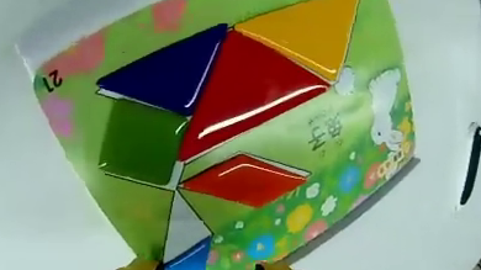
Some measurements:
If paper is unrolled rightward across the image from beyond both, which of the orange triangle located at (308,31) or the green square vanishes under it second?
Answer:
the orange triangle
Suppose the image is mirrored top-to-bottom; is the big red triangle located at (254,85) then positioned higher in it than the green square?
Answer:
no
If you stood beside the camera facing the same way as the lens, which side is the small blue triangle located at (167,79) on, right or left?
Answer:
left
A tray lid slides in from the camera's right side. Which is hidden first: the small blue triangle located at (167,79) or the big red triangle located at (254,85)?
Answer:
the big red triangle
Is pulling the green square to the left in the photo a way to move it away from the big red triangle located at (254,85)?
Answer:
yes
